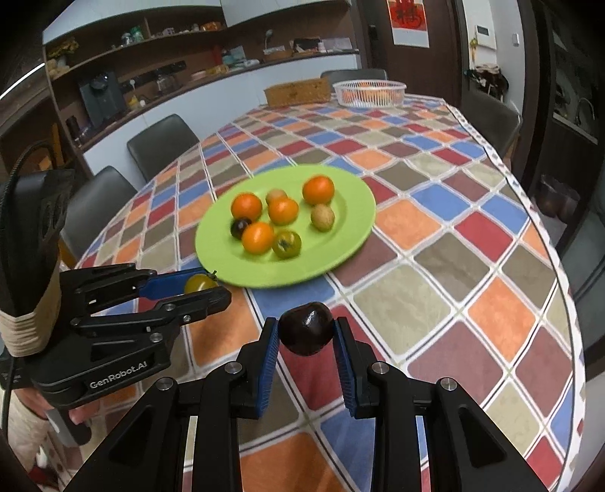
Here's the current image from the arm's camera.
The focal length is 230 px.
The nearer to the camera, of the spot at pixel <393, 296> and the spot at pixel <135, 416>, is the spot at pixel <135, 416>.
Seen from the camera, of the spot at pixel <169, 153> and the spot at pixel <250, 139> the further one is the spot at pixel <169, 153>.
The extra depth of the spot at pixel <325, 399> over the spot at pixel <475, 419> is 100 mm.
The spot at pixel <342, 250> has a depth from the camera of 210 mm.
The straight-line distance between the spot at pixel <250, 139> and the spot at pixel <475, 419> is 658 mm.
